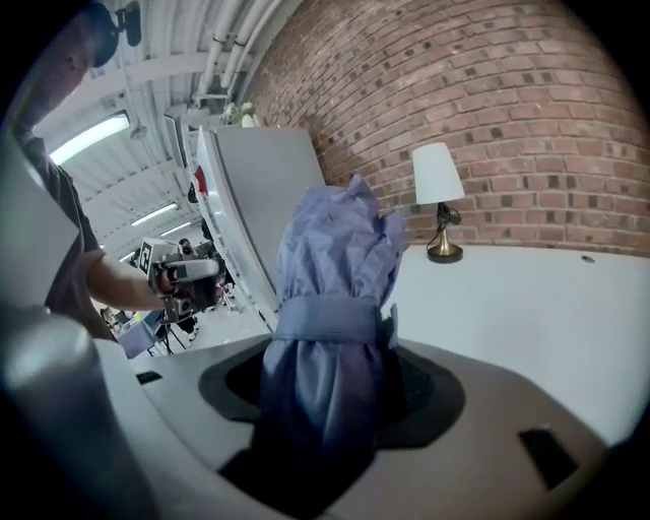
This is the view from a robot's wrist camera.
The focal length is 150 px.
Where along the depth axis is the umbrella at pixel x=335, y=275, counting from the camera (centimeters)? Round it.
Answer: Roughly 10 centimeters.
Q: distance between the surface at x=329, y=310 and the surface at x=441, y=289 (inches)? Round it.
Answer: I get 16 inches.
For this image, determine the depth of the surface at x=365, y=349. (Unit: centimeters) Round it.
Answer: Looks like 8 centimeters.
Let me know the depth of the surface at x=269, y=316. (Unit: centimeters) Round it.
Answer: Maybe 78 centimeters.
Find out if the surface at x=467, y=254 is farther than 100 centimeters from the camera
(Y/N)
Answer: N
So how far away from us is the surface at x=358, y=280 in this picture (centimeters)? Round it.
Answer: Depth: 10 centimeters.
